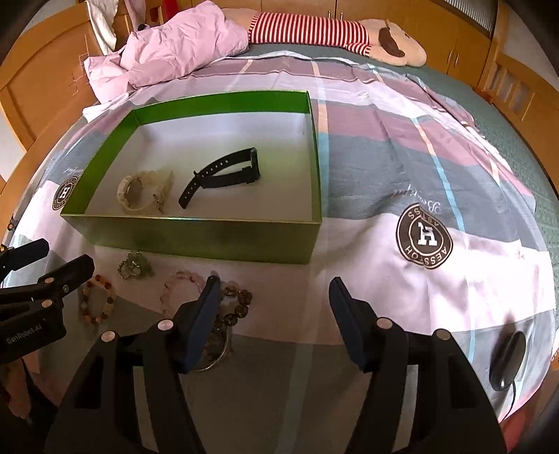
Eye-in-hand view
Q1. I want to know how far the spot at <381, 81> is from the spot at <275, 204>. Use cm. Don't use digits.
A1. fifty-one centimetres

Q2. I need to know: is the spot at <354, 349> nearer the camera than the spot at <304, 215> is? Answer yes or no.
A2. yes

Q3. In this image, which is closer: the spot at <310, 273> or the spot at <180, 317>?
A3. the spot at <180, 317>

Q4. Please report the distance between the lens and the spot at <100, 153>. Use cm. Don't use digits.
A4. twenty centimetres

Q5. Please determine how far apart the spot at <180, 317> and the spot at <100, 153> are. Use cm. Don't use digits.
A5. twenty-six centimetres

